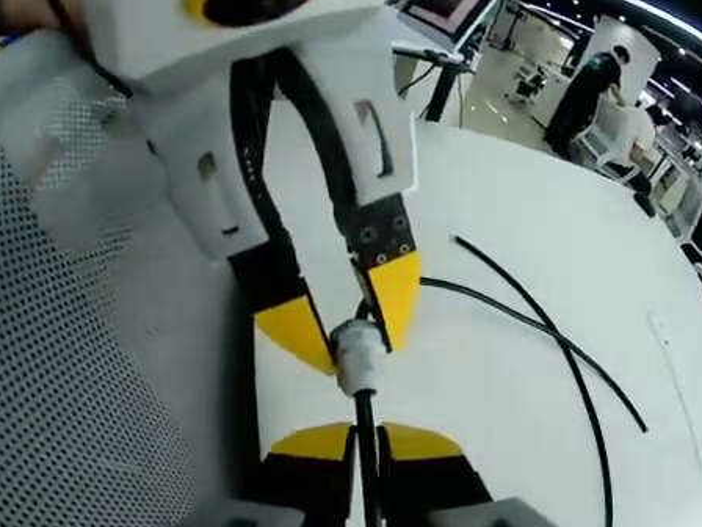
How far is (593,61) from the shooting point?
2.02m

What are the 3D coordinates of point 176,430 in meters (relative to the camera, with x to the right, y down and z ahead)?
(-0.112, 0.102, 0.168)

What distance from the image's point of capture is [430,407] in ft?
0.76

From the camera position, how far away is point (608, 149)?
67.75 inches

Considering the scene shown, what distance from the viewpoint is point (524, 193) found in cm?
48.8

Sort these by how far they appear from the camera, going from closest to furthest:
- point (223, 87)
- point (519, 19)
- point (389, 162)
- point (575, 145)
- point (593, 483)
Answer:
point (223, 87) < point (389, 162) < point (593, 483) < point (575, 145) < point (519, 19)

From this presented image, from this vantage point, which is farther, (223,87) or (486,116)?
(486,116)

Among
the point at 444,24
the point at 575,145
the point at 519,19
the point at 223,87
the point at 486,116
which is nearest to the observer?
the point at 223,87

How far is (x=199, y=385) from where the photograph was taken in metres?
0.20

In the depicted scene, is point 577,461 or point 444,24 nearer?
point 577,461

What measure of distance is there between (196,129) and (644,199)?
1120mm

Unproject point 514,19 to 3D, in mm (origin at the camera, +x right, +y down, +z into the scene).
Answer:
(2559, -4050, 3814)

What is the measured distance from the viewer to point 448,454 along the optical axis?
3.15 inches

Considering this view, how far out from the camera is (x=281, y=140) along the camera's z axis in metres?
0.42

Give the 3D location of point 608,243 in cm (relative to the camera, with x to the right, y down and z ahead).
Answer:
(47.4, -4.4, 47.7)

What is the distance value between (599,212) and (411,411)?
62.2 cm

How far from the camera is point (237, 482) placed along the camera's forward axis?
0.576 ft

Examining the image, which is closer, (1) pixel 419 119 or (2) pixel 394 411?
(2) pixel 394 411

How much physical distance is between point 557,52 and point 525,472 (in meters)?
5.37

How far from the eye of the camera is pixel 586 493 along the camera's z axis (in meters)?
0.19

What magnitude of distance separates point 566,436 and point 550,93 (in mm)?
3921

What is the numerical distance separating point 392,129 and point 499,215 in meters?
0.37

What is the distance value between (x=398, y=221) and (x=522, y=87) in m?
4.34
